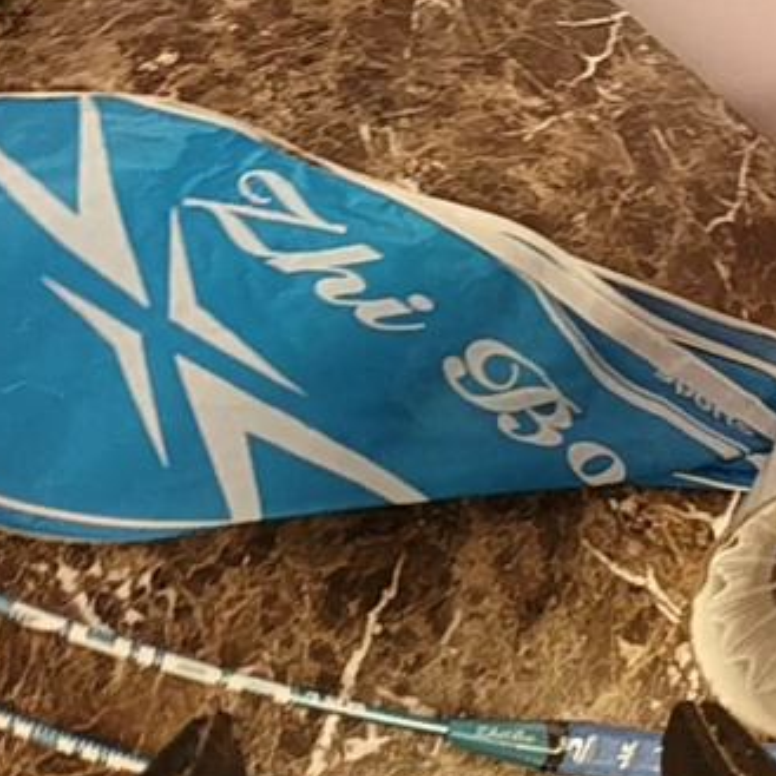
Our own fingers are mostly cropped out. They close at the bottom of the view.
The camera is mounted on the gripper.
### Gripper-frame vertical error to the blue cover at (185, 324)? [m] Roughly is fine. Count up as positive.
-0.05

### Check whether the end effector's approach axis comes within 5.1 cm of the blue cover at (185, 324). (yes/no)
No.

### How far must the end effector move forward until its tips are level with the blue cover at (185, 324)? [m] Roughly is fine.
0.25

